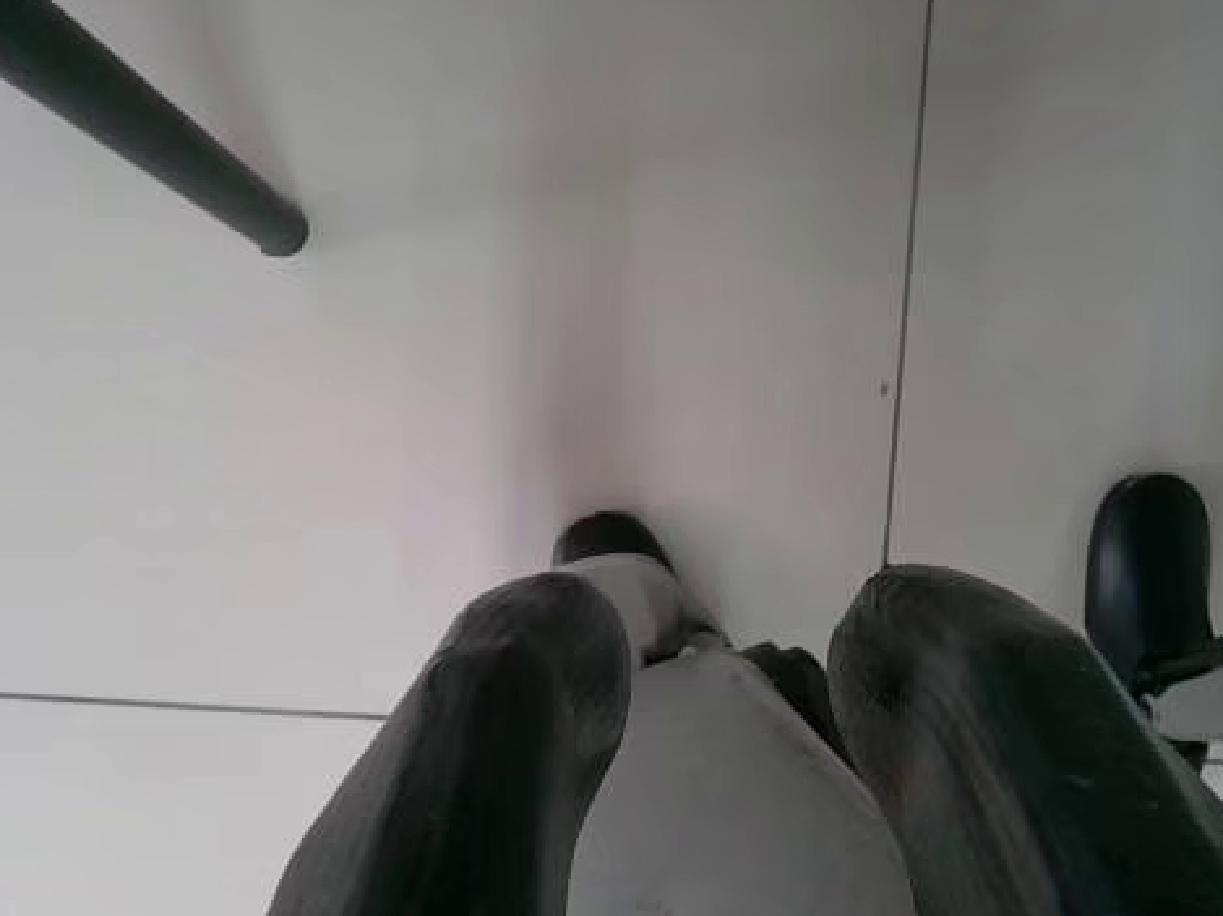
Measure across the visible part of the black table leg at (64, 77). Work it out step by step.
True span ~ 3.1 cm
Edge pixels: (45, 107), (92, 35)
Apparent span = sqrt((92 - 45)**2 + (107 - 35)**2) = 86 px
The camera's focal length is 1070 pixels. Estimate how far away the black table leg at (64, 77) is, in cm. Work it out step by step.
Distance = focal length * true span / apparent span = 1070 * 3.1 / 86 = 38.6 cm
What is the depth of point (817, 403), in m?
0.643
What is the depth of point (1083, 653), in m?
0.075
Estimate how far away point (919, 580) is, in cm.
9.1
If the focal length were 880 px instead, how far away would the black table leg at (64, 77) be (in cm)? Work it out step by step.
Distance = focal length * true span / apparent span = 880 * 3.1 / 86 = 31.7 cm
